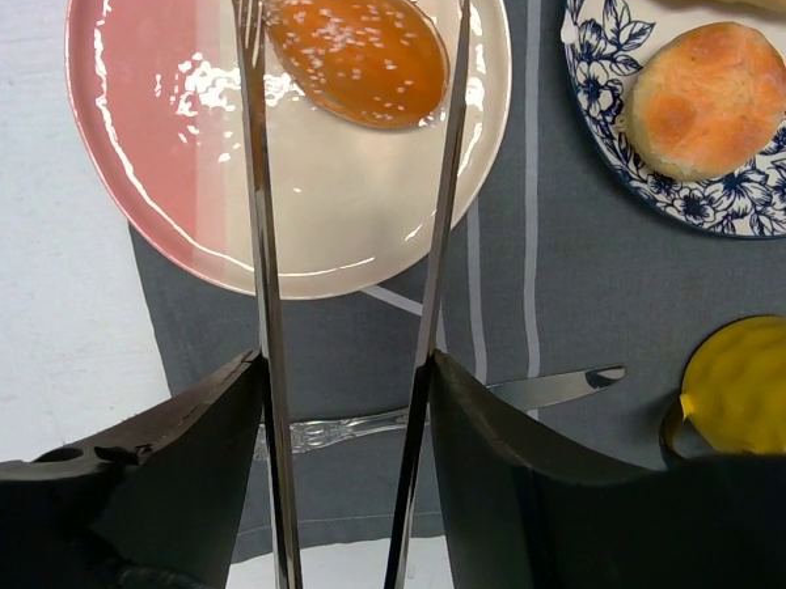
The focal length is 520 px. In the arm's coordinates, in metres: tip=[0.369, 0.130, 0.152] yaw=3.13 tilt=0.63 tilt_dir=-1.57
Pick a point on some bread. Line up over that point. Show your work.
Bread: pixel (705, 104)
Going straight down, the gripper lands at: (357, 278)
Offset right in the image ≈ 0.147 m
Offset up in the image ≈ 0.084 m
Image right, in the arm's axes = (cos(yaw), sin(yaw)) = (cos(3.13), sin(3.13)) = (-1.000, 0.012)
Image up, in the arm's axes = (-sin(yaw), cos(yaw)) = (-0.012, -1.000)
Move = offset right · image right + offset up · image up = 0.147 · (-1.000, 0.012) + 0.084 · (-0.012, -1.000) = (-0.148, -0.082) m
New position = tip + move = (0.369, 0.130) + (-0.148, -0.082) = (0.221, 0.048) m
Length of the move = √((-0.148)² + (-0.082)²) = 0.169 m
Lined up to begin with (within 0.02 m)? 0.169 ≥ 0.02, so no
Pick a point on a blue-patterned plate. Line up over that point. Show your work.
Blue-patterned plate: pixel (616, 30)
Going straight down, the gripper lands at: (357, 278)
Offset right in the image ≈ 0.122 m
Offset up in the image ≈ 0.120 m
Image right, in the arm's axes = (cos(yaw), sin(yaw)) = (cos(3.13), sin(3.13)) = (-1.000, 0.012)
Image up, in the arm's axes = (-sin(yaw), cos(yaw)) = (-0.012, -1.000)
Move = offset right · image right + offset up · image up = 0.122 · (-1.000, 0.012) + 0.120 · (-0.012, -1.000) = (-0.123, -0.119) m
New position = tip + move = (0.369, 0.130) + (-0.123, -0.119) = (0.246, 0.011) m
Length of the move = √((-0.123)² + (-0.119)²) = 0.171 m
Lined up to begin with (within 0.02 m)? 0.171 ≥ 0.02, so no
